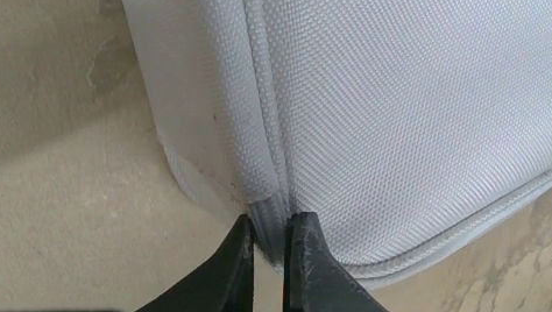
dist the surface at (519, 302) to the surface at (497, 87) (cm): 29.9
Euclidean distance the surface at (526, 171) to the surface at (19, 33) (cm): 19.0
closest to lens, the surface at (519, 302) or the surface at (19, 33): surface at (19, 33)
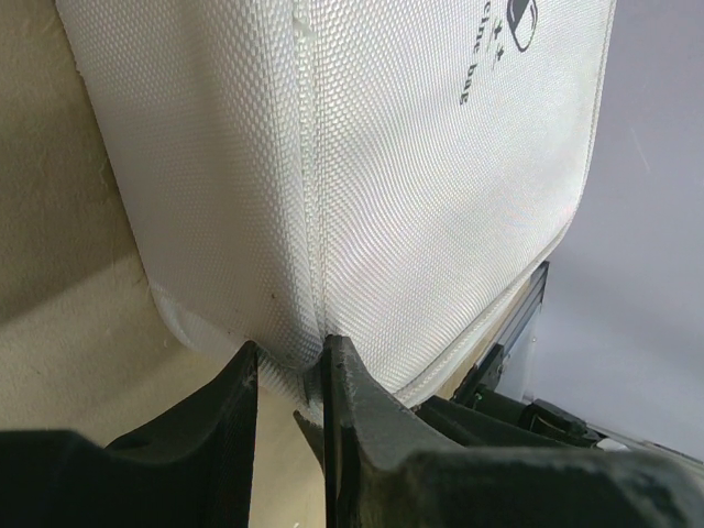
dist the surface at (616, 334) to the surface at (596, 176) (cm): 26.0
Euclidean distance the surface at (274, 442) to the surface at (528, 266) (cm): 17.2
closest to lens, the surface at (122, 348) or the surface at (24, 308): surface at (24, 308)
